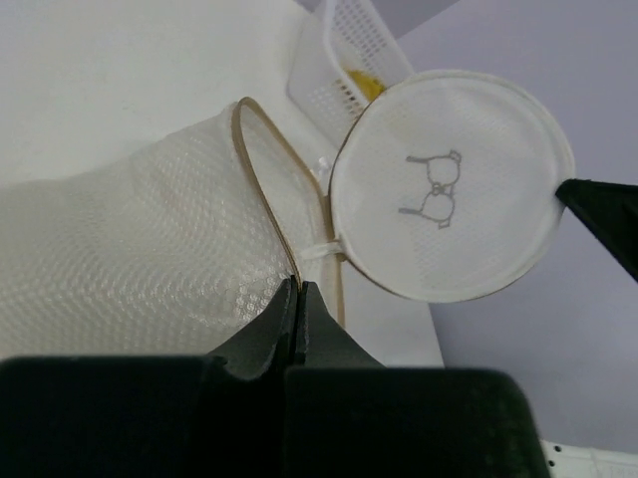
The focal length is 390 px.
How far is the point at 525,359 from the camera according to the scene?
707 mm

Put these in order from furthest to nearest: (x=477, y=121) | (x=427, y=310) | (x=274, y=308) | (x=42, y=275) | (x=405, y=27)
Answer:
1. (x=405, y=27)
2. (x=427, y=310)
3. (x=477, y=121)
4. (x=42, y=275)
5. (x=274, y=308)

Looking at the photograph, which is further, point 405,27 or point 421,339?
point 405,27

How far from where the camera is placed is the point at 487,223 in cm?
26.9

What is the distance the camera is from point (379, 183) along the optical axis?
28.0 centimetres

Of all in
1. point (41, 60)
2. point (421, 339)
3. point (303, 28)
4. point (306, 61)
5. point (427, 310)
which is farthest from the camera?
point (427, 310)

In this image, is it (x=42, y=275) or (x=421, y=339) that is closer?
(x=42, y=275)

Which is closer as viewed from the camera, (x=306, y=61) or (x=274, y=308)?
(x=274, y=308)

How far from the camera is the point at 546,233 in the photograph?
25.2 centimetres

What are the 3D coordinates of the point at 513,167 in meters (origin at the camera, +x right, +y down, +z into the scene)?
(0.132, -0.050, 0.261)

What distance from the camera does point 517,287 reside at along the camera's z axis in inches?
28.06

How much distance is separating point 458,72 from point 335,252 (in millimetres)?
147

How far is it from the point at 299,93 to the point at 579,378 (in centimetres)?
65.8

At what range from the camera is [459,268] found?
26.8 centimetres

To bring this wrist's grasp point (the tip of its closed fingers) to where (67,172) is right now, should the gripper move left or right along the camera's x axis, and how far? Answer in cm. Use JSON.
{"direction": "left", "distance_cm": 18.4}

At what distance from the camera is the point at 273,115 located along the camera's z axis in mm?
526

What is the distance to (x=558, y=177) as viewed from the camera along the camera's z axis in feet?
0.82

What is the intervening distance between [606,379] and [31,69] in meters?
0.85

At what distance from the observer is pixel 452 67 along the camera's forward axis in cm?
78.2

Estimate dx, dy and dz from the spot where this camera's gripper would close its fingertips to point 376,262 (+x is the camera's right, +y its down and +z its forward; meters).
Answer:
(0.047, -0.003, 0.126)

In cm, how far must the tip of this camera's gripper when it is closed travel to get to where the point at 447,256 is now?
15.6

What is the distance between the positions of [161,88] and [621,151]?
68.5 cm

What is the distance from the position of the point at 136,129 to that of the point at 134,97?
0.03m

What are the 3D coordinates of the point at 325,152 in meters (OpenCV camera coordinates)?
(0.012, -0.138, 0.607)

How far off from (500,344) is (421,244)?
56.4cm

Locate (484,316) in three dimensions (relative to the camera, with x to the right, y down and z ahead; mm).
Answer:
(323, 144, 748)

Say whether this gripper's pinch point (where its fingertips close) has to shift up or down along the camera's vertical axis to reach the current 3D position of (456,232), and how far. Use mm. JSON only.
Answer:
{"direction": "up", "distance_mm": 24}
